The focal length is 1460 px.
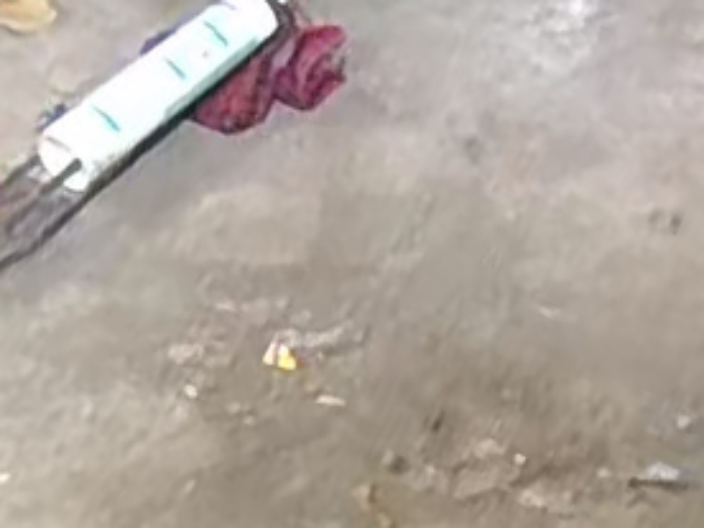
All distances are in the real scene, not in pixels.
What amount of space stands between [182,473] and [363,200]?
0.256 meters

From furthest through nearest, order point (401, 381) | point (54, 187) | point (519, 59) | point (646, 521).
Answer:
point (519, 59) → point (54, 187) → point (401, 381) → point (646, 521)

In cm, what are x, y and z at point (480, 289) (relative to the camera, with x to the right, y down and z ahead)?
(8.6, 1.7, 96.6)

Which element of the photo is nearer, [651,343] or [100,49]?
[651,343]

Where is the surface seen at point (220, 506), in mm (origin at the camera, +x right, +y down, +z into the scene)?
(-75, 139, 843)

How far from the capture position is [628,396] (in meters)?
0.901

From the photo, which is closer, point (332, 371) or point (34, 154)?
point (332, 371)

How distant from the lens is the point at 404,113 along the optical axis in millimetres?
1075

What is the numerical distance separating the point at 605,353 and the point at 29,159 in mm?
419

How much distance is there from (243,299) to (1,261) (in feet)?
0.536

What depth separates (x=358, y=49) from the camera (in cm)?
111.8

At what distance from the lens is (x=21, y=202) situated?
100.4 cm

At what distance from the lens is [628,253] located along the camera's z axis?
986 millimetres

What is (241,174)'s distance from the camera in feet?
3.413

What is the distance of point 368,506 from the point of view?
0.844 meters

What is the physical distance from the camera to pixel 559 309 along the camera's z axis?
954 mm

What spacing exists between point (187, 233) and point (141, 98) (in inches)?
4.30

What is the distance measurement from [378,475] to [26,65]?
0.458 metres

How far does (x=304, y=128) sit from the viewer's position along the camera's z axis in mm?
1068

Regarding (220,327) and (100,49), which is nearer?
(220,327)

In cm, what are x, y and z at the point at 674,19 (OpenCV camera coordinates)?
(25.5, -19.3, 113.5)

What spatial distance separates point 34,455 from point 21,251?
164 mm

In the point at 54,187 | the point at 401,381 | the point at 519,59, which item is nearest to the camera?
the point at 401,381
